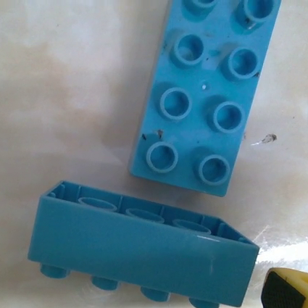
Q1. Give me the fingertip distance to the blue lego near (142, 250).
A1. 0.8 in

